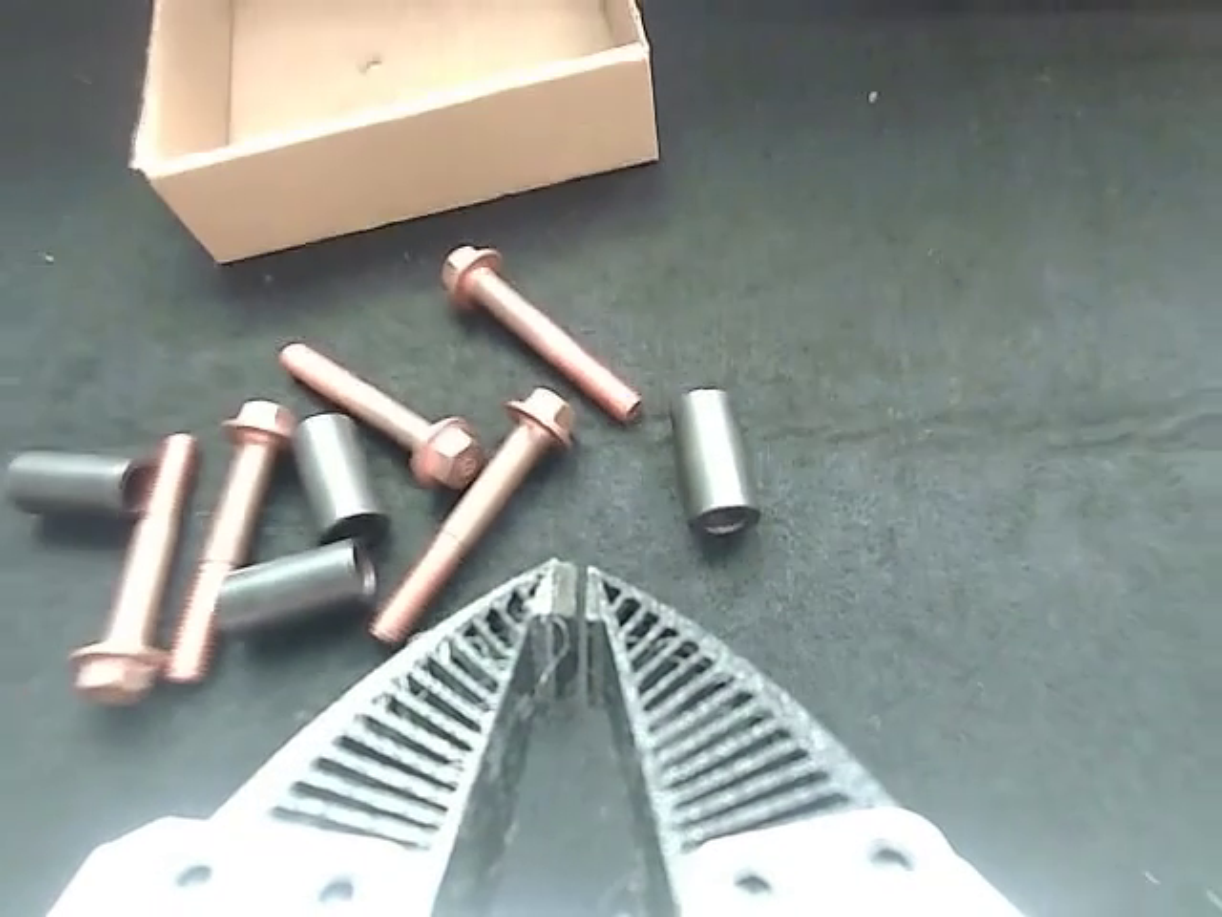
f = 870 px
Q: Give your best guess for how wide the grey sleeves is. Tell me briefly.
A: My estimate is 0.7 inches.
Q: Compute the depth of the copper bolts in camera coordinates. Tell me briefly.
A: Maybe 10.0 inches.
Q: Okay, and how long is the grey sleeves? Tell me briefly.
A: It's about 1.6 inches long.
